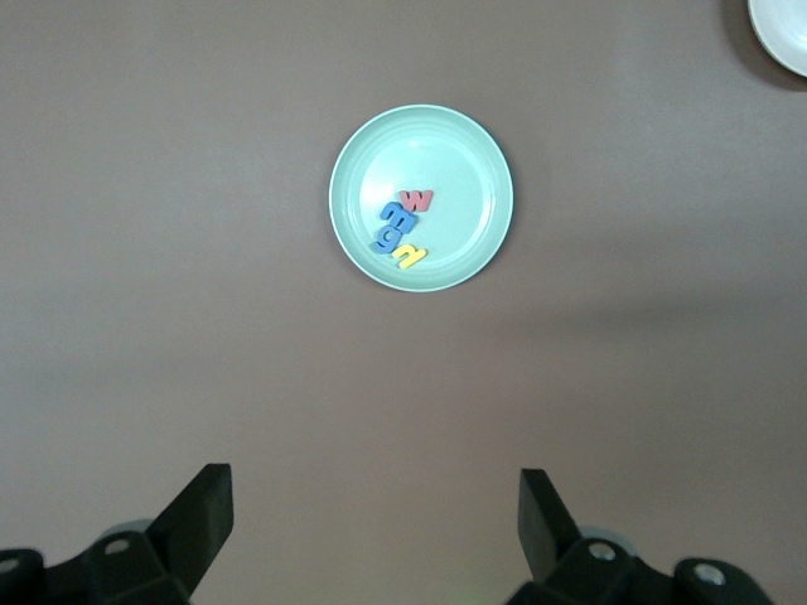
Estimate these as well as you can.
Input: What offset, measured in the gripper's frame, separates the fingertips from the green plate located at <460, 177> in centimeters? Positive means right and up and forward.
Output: (6.9, 17.3, 39.2)
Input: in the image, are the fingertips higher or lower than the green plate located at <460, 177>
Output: lower
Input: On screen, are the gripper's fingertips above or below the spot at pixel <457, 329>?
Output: below
